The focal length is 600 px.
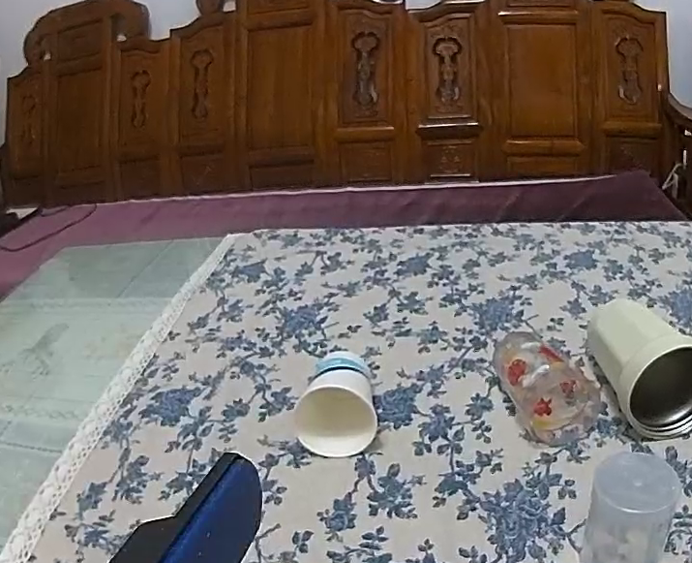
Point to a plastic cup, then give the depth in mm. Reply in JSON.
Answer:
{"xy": [631, 532], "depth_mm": 298}

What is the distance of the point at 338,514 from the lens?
439 mm

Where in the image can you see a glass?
(547, 401)

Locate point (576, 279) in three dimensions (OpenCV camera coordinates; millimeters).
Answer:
(297, -3, 729)

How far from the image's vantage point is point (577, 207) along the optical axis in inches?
49.99

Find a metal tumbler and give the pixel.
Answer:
[655, 367]

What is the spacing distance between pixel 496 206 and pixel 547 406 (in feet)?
2.890

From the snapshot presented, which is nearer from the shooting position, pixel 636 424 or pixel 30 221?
pixel 636 424

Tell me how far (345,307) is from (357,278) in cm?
8.3

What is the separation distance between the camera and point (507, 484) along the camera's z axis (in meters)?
0.439

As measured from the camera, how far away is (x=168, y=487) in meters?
0.488

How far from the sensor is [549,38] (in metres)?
1.416

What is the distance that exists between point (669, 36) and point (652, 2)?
0.356ft

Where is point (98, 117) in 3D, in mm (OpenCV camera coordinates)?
(-816, -503, 1743)

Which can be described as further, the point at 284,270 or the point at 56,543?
the point at 284,270

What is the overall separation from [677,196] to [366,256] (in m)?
0.869

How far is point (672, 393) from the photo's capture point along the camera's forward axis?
0.468 metres

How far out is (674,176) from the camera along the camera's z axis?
1.299 metres

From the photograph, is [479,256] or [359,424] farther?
[479,256]

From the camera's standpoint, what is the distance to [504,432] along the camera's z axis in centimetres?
49.6

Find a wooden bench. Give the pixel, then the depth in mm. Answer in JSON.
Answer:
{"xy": [348, 113], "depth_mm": 1576}

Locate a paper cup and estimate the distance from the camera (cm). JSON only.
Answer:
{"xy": [336, 416], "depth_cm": 48.9}
